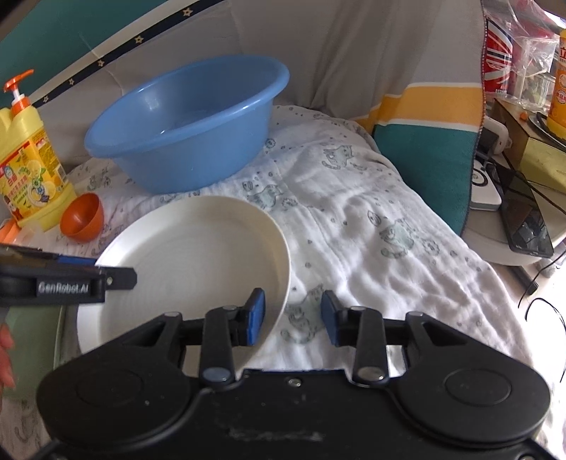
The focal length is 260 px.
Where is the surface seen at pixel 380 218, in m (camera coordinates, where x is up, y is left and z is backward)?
(0.013, -0.075, -0.216)

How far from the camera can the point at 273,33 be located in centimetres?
32.8

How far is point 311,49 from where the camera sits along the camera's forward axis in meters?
0.348

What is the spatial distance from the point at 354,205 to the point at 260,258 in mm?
101

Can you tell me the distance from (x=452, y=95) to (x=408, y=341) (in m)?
0.298

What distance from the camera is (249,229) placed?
0.647 feet

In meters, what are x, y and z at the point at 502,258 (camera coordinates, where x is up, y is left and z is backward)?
(-0.029, -0.252, -0.242)

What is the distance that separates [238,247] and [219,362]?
0.438 ft

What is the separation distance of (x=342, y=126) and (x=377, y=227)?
7.81 inches

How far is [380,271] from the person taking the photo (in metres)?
0.182

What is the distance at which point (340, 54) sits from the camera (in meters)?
0.351

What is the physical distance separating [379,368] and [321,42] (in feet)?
1.447

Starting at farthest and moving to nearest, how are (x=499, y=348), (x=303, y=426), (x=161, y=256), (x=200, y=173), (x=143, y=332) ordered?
(x=200, y=173) > (x=161, y=256) > (x=499, y=348) > (x=143, y=332) > (x=303, y=426)

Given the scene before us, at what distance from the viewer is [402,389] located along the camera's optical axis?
4.8cm

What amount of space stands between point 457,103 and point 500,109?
0.282 m

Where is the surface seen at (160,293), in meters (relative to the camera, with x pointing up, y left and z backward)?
(-0.044, 0.098, -0.173)

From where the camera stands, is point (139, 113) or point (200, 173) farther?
point (139, 113)

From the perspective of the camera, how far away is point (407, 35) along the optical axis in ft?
0.938

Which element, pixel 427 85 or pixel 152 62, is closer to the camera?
pixel 427 85

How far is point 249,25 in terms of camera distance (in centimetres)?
31.6

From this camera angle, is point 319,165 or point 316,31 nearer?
point 319,165

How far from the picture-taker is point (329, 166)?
0.277 metres

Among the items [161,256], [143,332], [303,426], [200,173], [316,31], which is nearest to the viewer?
[303,426]
